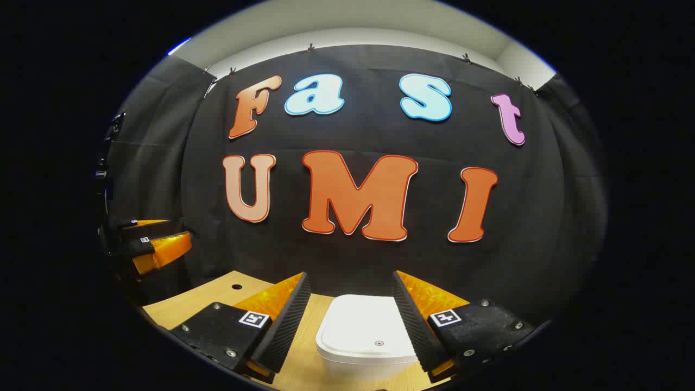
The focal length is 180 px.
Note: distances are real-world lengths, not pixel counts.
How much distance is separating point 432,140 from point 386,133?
151mm

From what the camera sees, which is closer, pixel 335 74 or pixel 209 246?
pixel 335 74

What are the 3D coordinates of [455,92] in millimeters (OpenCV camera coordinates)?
(395, -454, 428)

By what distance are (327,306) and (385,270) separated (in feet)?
1.11

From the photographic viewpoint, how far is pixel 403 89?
46.6 centimetres

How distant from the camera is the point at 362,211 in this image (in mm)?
549

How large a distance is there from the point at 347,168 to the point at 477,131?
49.6 centimetres

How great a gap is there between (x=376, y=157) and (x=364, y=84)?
31.8 centimetres

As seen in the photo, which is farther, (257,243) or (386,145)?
(257,243)

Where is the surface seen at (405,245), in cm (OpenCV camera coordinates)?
(19.5, 17.7, 55.1)

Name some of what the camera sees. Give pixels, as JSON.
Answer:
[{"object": "white desktop bin", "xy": [368, 336]}]

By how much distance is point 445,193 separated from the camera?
498 mm

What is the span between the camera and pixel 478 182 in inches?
18.47

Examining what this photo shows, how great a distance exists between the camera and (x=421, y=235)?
1.759 feet

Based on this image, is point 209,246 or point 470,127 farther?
point 209,246

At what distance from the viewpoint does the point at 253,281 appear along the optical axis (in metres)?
0.72

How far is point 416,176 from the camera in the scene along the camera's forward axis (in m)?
0.51

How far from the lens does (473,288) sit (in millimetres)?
530
